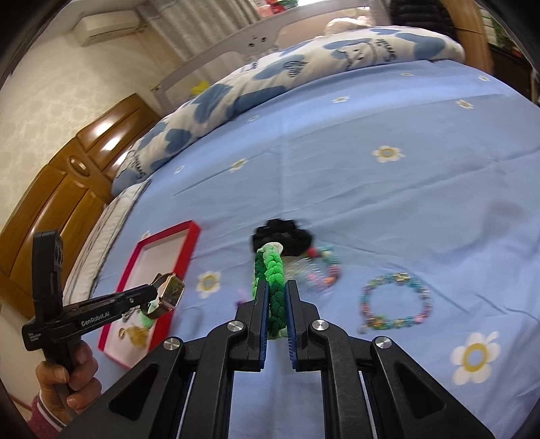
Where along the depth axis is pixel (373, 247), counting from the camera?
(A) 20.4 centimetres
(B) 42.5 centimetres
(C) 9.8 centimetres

A

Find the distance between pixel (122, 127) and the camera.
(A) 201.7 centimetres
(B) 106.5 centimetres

B

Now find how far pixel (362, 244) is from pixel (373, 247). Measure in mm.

14 millimetres

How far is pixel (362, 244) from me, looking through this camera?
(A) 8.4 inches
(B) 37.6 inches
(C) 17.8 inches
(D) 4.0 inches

A

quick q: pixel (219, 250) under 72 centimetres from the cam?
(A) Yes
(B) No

A

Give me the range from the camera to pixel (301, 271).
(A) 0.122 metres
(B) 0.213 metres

B

